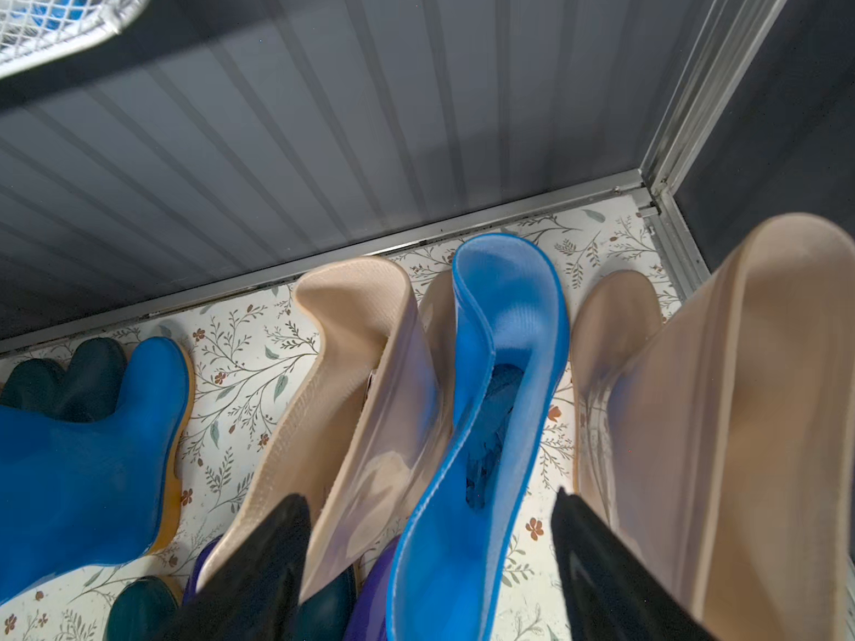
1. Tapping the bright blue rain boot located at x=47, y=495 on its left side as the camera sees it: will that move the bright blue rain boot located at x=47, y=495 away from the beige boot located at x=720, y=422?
no
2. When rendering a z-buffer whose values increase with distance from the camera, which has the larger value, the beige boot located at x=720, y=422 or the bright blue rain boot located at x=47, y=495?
the bright blue rain boot
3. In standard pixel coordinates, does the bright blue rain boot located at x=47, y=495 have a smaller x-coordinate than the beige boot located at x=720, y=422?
yes
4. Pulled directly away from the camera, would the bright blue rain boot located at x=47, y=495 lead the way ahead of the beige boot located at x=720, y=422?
yes
